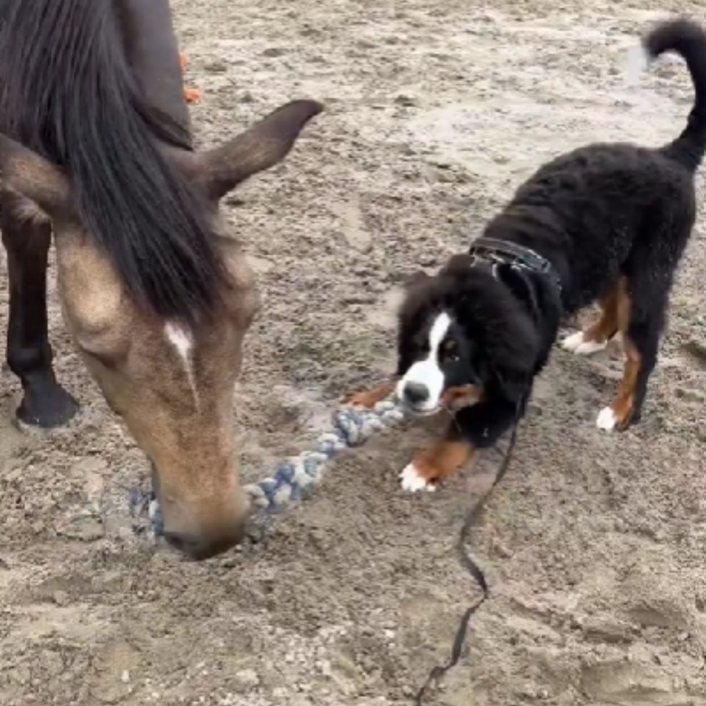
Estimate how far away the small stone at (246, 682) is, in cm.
232.6
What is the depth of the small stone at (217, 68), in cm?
521.1
